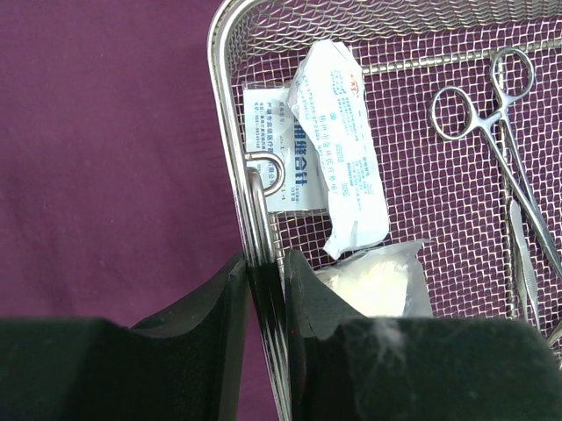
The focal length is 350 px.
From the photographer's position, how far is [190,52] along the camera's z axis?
173mm

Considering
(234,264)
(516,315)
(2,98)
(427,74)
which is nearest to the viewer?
(234,264)

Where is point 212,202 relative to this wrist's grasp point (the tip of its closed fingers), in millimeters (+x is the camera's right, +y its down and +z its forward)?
(-32, -25, 36)

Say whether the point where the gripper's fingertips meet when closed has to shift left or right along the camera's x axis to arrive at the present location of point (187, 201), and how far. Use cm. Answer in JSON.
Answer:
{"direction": "left", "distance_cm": 4.4}

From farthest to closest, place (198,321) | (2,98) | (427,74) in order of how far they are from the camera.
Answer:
(427,74) > (2,98) > (198,321)

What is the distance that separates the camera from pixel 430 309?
20.9 cm

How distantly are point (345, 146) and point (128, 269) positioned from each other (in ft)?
0.43

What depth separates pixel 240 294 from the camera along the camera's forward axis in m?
0.09

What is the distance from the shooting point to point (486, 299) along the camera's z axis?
0.22 meters

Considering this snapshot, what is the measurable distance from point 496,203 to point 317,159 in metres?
0.13

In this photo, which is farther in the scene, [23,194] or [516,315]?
[516,315]

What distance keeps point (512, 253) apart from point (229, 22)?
21.5cm

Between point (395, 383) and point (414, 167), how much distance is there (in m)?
0.19

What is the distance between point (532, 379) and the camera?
0.100 feet

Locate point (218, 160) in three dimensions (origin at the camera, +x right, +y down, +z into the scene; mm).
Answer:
(-35, -29, 183)

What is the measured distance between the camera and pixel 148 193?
180 millimetres

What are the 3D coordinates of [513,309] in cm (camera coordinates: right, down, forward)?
(15.0, 6.2, 22.4)

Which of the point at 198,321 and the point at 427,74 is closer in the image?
the point at 198,321

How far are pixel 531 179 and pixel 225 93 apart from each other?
0.20m

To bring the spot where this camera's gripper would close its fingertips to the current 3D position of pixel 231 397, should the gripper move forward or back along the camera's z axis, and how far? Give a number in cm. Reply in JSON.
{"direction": "back", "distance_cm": 6.8}

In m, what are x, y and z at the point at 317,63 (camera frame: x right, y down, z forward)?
(0.016, -0.072, 0.162)

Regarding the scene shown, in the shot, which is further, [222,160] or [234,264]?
[222,160]

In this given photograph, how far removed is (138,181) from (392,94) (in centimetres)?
14.7

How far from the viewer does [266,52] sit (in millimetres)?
167

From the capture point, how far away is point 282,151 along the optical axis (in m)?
0.17

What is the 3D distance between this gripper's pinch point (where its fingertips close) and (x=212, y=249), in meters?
0.05

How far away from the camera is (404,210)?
0.20m
